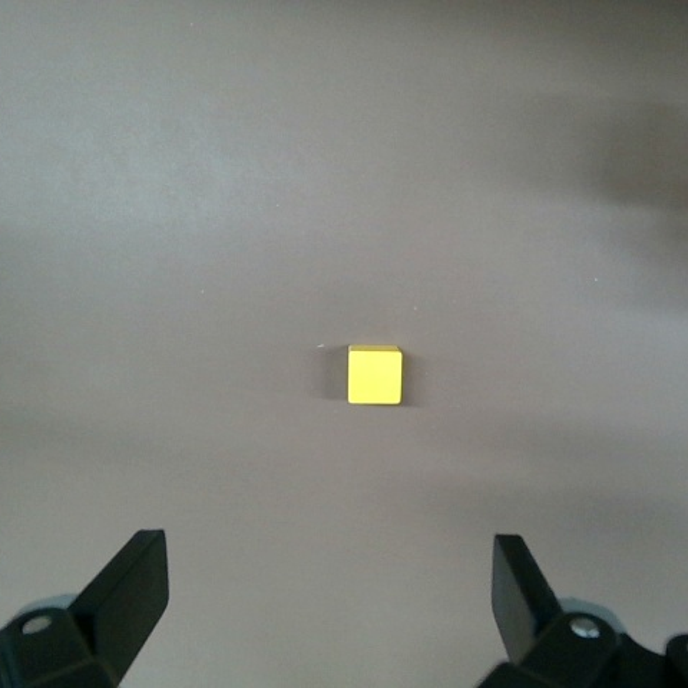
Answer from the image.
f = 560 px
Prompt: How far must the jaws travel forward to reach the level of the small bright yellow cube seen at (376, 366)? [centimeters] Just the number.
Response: 35.8

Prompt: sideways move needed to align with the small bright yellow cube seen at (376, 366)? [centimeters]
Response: right by 1.8

